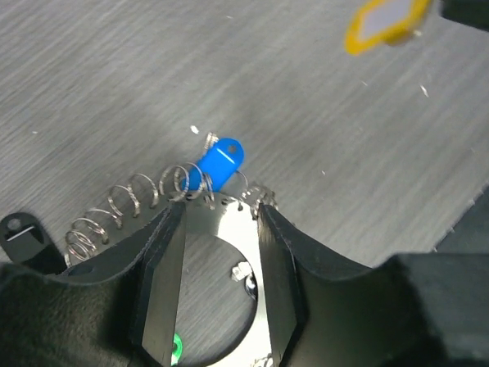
If this photo were flipped left to right, would the blue-tagged key at (223, 158) appear to the right or left of the yellow-tagged key at (388, 19)?
Answer:
Right.
Starting at the camera, which would the arm touch after the longer straight move, the blue-tagged key at (223, 158) or the yellow-tagged key at (388, 19)?
Answer:
The blue-tagged key.
If a robot asked for the leftmost of the blue-tagged key at (223, 158) and the yellow-tagged key at (388, 19) picked the blue-tagged key at (223, 158), did it make a mistake?
Answer:
No.
If the camera fired its flash, would the yellow-tagged key at (388, 19) catch less of that light than the blue-tagged key at (223, 158)?
Answer:
No.
